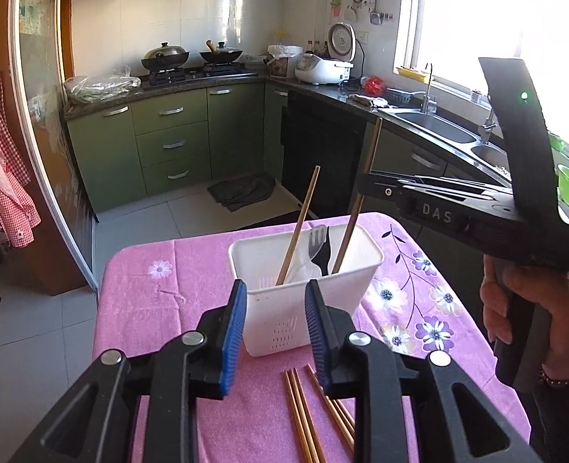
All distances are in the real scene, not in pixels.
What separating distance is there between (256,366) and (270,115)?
1653 mm

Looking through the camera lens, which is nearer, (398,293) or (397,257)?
(398,293)

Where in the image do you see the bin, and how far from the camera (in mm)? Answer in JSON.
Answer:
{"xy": [277, 321], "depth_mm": 261}

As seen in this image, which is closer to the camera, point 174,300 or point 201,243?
point 174,300

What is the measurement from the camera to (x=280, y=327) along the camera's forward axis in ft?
0.90

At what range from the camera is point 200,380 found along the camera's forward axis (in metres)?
0.07

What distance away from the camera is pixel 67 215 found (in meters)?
0.97

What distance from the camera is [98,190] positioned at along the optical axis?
1.41m

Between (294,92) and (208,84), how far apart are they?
534 millimetres

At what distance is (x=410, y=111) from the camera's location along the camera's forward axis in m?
1.10

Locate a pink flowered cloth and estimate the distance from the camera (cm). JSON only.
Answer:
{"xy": [154, 312], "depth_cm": 35.3}

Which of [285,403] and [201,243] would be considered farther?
[201,243]

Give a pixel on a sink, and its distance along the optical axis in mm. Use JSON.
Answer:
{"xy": [438, 126], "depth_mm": 1097}

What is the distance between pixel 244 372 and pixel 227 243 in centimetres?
24.0

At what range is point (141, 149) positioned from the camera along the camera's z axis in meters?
1.43

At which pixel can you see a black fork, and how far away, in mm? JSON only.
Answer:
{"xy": [318, 244], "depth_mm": 286}

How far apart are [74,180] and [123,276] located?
1.31m

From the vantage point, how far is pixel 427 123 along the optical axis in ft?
3.76

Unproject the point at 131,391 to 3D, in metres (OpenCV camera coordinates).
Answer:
(-0.047, 0.051, 0.063)

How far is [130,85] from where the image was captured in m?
1.26

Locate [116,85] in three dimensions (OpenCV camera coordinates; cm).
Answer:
(-97.6, -85.1, 117.5)
